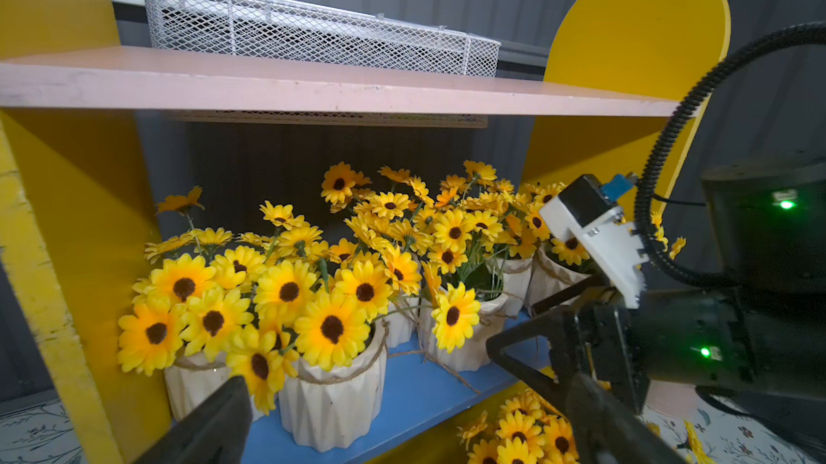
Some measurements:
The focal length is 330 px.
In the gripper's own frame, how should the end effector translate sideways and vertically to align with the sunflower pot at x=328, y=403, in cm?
You'd move 5.8 centimetres left and 14.2 centimetres down.
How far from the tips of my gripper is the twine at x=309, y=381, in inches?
roughly 6.8 inches
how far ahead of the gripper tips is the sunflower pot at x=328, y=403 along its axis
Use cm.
That'd be 9.0 centimetres.
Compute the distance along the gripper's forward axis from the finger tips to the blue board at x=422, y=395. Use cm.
13.9 centimetres in the pointing direction.
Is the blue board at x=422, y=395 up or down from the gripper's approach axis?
The gripper should go down.
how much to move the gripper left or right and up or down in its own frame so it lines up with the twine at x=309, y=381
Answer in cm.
It's 7.2 centimetres left and 12.5 centimetres down.
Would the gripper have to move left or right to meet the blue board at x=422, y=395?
Looks like right.
